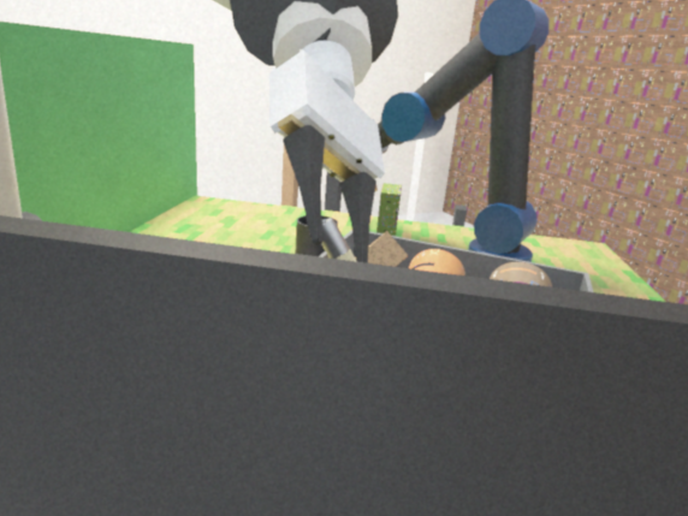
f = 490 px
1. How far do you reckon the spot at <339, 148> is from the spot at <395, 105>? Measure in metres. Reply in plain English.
Estimated: 0.814 m.
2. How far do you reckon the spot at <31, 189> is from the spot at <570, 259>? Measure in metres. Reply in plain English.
Estimated: 1.155 m.
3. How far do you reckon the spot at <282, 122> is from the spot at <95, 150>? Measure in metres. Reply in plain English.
Estimated: 0.816 m.
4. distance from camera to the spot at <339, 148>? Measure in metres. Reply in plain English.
Close to 0.349 m.
